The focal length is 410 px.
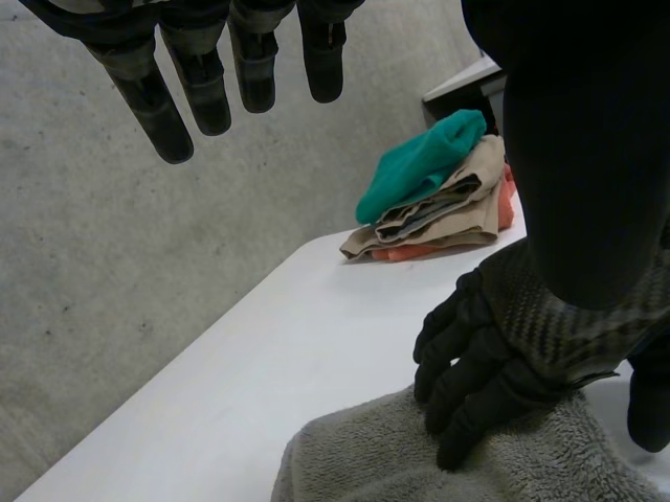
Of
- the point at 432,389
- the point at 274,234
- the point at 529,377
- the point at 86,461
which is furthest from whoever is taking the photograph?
the point at 274,234

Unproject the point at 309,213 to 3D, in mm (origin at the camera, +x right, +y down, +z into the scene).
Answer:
(-67, -102, 1036)

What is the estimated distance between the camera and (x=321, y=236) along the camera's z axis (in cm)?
98.1

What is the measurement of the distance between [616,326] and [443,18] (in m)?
2.28

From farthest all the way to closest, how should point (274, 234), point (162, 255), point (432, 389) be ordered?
point (274, 234) → point (162, 255) → point (432, 389)

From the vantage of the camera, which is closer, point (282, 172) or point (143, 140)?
point (143, 140)

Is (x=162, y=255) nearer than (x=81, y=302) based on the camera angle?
No

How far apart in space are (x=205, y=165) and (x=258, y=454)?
600 mm

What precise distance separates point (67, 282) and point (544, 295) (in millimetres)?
639

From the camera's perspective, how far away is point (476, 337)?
0.723 feet

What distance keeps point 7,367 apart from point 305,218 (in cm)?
65.0

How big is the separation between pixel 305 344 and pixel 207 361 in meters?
0.19

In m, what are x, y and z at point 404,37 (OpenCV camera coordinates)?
(0.278, -0.883, 1.655)

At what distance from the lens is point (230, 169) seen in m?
0.86

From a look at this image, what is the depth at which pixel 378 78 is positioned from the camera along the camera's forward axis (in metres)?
1.43

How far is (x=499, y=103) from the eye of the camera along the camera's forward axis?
5.077ft

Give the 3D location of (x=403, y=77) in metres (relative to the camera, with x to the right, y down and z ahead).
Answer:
(0.262, -0.686, 1.587)

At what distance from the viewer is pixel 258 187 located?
917mm

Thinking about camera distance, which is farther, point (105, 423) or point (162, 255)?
point (162, 255)

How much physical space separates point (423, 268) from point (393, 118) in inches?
40.52

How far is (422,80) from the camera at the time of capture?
172.1cm

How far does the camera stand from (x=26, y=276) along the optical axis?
56.2 cm

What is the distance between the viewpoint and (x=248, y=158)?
2.981ft
